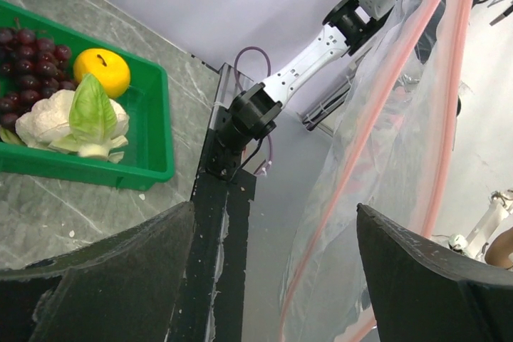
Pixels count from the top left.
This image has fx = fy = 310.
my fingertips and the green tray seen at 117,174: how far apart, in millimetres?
328 millimetres.
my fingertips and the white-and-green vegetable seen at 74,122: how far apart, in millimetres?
306 millimetres.
